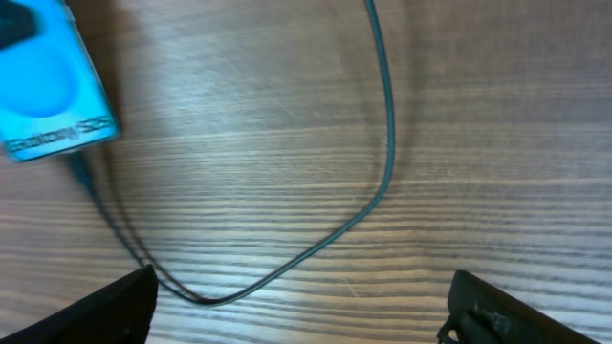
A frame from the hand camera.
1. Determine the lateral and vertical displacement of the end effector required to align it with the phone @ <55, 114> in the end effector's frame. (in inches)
Left 6.4 inches / up 0.9 inches.
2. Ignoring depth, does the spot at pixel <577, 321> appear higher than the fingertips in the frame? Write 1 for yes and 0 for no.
0.
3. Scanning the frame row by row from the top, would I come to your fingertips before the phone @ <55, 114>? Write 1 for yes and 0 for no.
0.
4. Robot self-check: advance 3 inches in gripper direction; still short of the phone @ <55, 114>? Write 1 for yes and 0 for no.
1
